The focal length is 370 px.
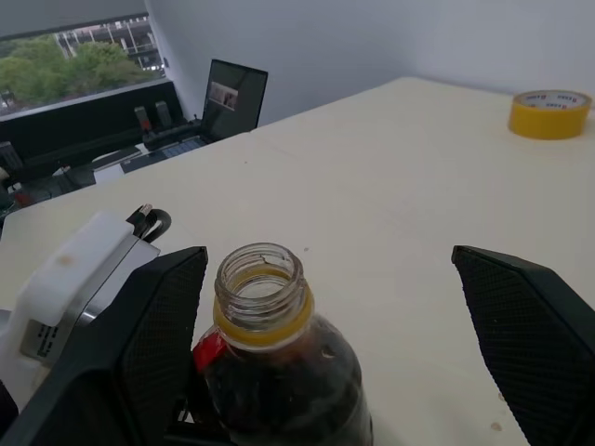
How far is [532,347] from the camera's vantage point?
7.0 cm

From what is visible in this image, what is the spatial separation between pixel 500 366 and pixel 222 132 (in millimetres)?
942

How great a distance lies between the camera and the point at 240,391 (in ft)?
0.39

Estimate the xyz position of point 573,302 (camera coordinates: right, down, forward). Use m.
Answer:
(0.051, 0.015, 0.067)

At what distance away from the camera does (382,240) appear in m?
0.35

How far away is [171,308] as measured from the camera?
0.08 meters

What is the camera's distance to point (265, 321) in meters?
0.10

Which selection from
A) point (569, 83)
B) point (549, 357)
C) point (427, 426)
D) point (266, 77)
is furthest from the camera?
point (266, 77)

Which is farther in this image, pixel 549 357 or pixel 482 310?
pixel 482 310

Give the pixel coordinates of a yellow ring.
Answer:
(267, 336)

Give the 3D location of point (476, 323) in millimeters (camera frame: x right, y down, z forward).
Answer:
(46, 26, 93)

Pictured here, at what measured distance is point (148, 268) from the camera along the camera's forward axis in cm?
7.9

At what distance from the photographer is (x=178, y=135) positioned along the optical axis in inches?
41.08

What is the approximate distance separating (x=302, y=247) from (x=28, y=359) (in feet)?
0.87

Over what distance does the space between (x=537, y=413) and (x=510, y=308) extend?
20mm

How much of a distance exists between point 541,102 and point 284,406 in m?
0.55

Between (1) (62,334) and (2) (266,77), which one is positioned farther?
(2) (266,77)

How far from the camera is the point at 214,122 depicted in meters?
0.99
